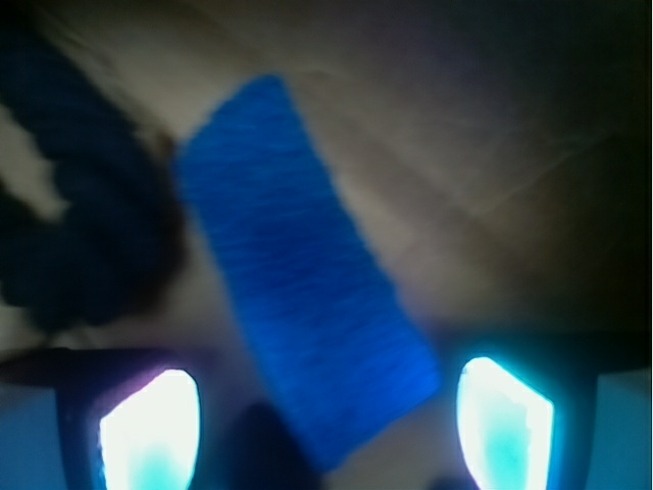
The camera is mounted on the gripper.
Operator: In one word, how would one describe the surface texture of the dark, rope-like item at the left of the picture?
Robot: Lumpy
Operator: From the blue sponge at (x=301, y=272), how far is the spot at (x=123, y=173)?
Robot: 54 mm
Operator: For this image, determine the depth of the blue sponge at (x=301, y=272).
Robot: 90 mm
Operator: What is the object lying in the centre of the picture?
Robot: A blue, rectangular, sponge-like piece
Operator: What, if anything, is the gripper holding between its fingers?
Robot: Nothing
